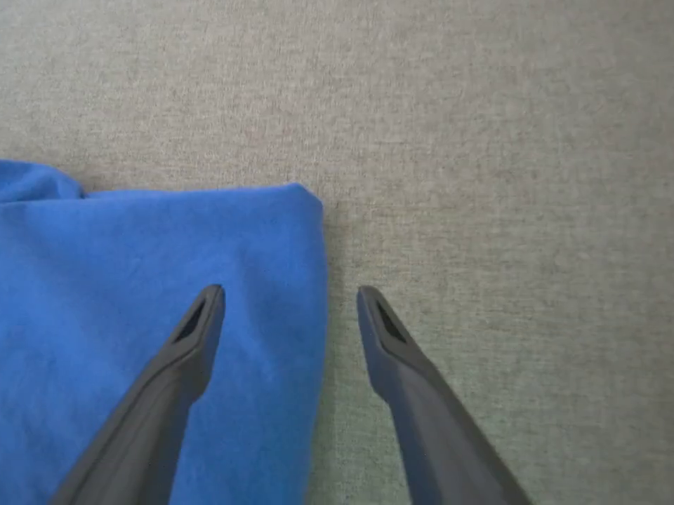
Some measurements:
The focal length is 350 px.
Along the camera's viewing axis, the surface at (312,110) is 0.167 m out.
Checking the surface at (642,266) against the surface at (47,110), the one with less depth is the surface at (642,266).
The estimated depth of the surface at (187,198) from the camera is 0.136 m.
The surface at (415,200) has a depth from the camera of 0.151 m.
The surface at (119,176) sits 0.161 m from the camera.
The distance from the camera to the surface at (22,140) is 0.175 m.
distance from the surface at (47,110) to the surface at (187,198) is roughly 0.135 m
